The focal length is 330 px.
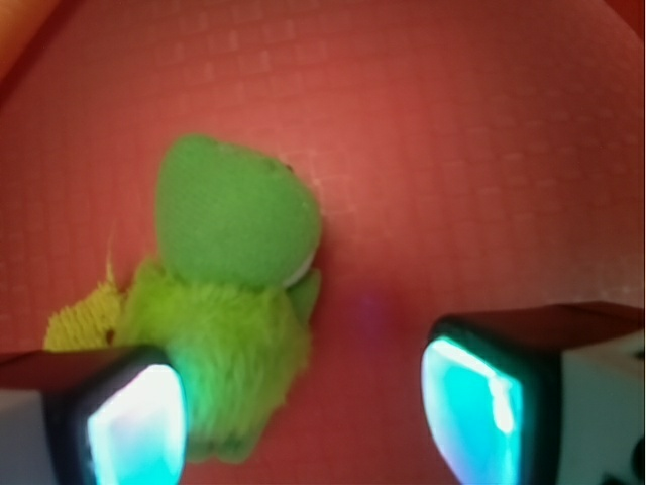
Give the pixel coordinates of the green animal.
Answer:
[227,293]

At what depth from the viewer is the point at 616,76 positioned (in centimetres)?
9.1

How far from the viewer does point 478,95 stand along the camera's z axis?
0.093m

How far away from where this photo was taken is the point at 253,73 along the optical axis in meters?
0.096

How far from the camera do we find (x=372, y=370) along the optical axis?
9.3 cm

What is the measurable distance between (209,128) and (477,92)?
0.079 metres

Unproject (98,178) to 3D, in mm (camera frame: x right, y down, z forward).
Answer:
(-63, -21, 97)

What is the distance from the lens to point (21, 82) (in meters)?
0.099

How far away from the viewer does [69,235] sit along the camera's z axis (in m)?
0.097

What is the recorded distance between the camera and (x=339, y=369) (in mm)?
93

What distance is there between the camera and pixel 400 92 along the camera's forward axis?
0.308ft

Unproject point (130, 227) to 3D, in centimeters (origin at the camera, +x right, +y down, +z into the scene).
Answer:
(-5.2, -0.6, 9.6)

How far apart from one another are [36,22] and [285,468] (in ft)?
0.527

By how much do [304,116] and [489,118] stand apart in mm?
53

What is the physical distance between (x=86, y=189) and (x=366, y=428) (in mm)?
108
